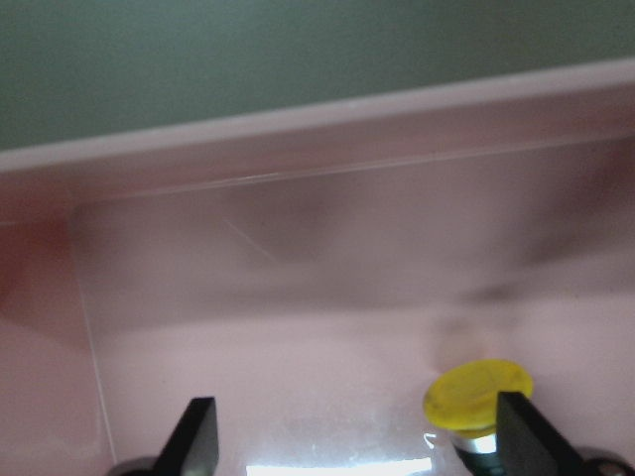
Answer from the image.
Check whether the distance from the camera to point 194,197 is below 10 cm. no
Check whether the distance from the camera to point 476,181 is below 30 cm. yes
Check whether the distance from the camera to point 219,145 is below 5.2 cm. no
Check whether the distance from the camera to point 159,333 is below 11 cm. no
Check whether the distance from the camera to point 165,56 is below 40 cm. yes
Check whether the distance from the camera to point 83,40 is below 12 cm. no
